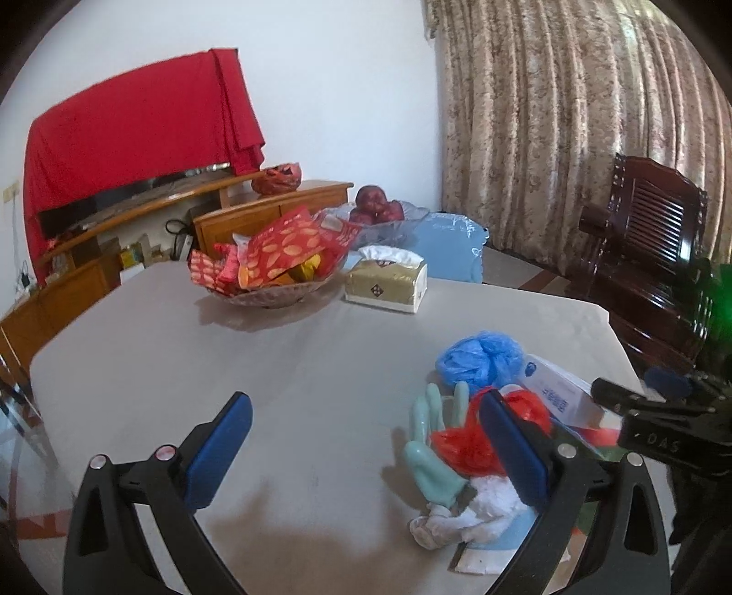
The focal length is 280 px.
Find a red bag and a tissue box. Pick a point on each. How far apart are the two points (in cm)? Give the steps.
Red bag: at (466, 449), depth ≈ 16.0 cm
Tissue box: at (382, 283), depth ≈ 42.2 cm
Offset in the image plane ≈ 13.8 cm
Depth offset = 42.2 - 16.0 = 26.2 cm
Total distance = √(offset in the image plane² + depth offset²) = √(13.8² + 26.2²) = 29.6 cm
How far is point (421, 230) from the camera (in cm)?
79.9
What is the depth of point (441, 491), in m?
0.165
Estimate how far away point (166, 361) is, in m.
0.344
